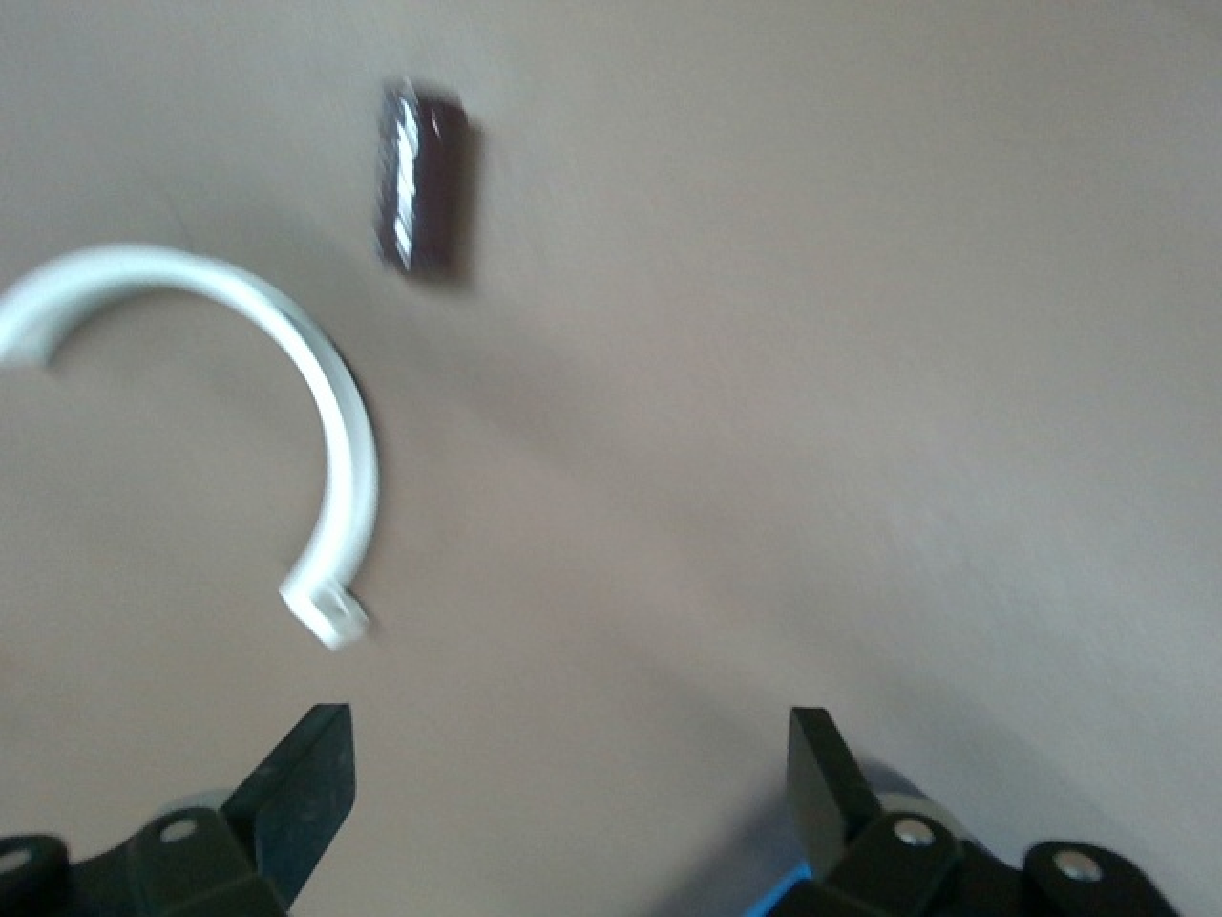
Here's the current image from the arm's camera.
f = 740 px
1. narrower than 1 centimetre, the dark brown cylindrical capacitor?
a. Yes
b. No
b
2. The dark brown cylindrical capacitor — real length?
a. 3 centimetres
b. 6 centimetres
b
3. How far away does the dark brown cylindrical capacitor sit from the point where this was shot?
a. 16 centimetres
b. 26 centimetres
b
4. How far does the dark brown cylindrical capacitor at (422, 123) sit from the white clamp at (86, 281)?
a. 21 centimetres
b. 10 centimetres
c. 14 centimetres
c
